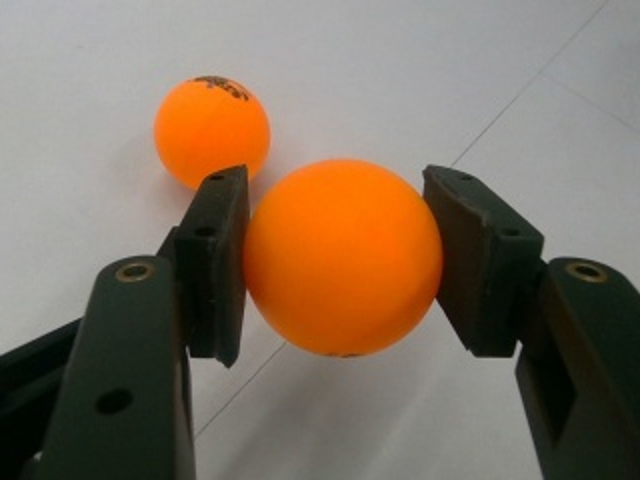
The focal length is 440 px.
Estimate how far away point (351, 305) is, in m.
0.075
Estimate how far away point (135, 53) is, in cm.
19.7
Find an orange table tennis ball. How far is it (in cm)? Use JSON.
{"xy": [213, 125], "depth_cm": 13.7}
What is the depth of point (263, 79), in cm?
19.6
